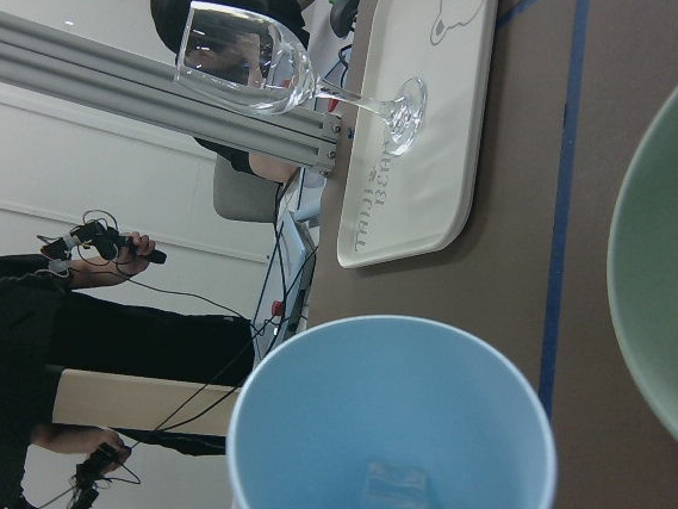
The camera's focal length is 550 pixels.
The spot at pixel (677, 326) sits 6.8 inches from the camera.
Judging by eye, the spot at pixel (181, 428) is 44.7 inches from the camera.
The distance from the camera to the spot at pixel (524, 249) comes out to 12.2 inches.
